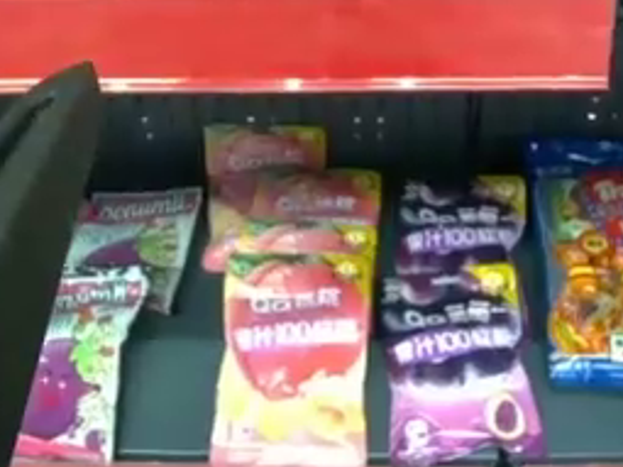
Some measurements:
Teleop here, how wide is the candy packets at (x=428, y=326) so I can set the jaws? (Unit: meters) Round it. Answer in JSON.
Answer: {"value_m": 0.11}
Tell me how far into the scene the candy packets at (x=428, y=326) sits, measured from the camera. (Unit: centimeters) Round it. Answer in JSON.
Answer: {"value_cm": 62}
